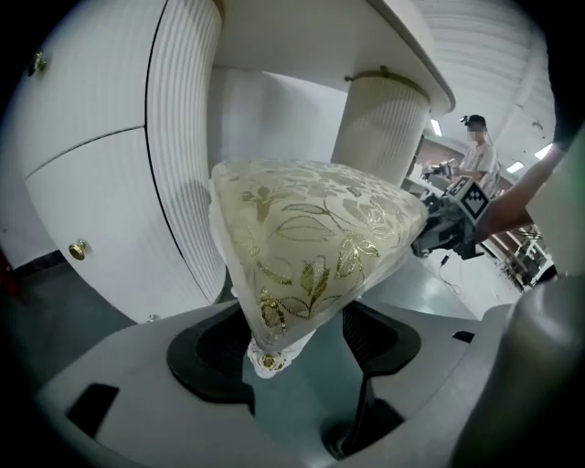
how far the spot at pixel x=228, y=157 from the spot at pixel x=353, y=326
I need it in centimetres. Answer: Approx. 55.7 cm
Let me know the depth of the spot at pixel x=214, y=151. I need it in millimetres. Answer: Approx. 392 mm
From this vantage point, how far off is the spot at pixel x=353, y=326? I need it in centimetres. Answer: Approx. 7.1 cm
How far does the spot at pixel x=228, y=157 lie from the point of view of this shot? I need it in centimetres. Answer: Approx. 43.1 cm
